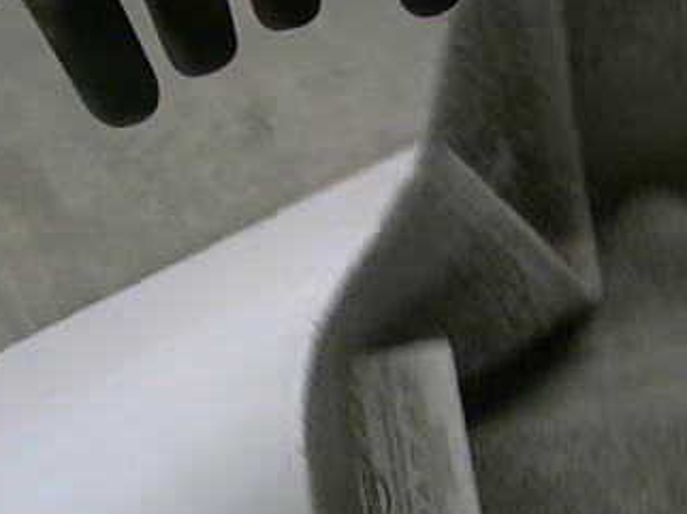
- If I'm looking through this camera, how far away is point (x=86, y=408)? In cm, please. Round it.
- Depth: 40 cm.
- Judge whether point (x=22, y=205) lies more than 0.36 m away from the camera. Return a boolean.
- true
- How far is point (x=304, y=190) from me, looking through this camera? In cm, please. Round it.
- It's 69 cm away.
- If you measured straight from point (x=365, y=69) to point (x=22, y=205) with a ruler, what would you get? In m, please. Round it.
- About 0.29 m.
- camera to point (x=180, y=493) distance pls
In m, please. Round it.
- About 0.28 m from the camera.
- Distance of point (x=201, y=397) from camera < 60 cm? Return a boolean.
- true
